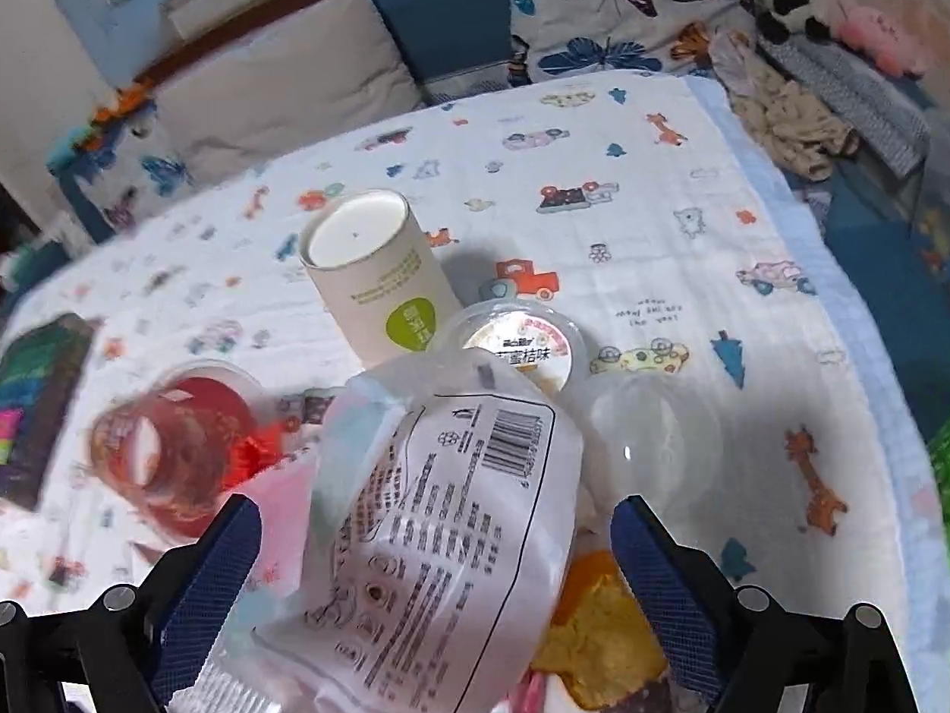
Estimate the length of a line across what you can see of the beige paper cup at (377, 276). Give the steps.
Real size ~ 5.3 cm
Endpoints: (325, 305), (431, 247)
Apparent size = sqrt((431 - 325)**2 + (305 - 247)**2) = 121 px
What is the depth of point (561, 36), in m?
0.780
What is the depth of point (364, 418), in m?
0.137
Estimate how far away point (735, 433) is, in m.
0.176
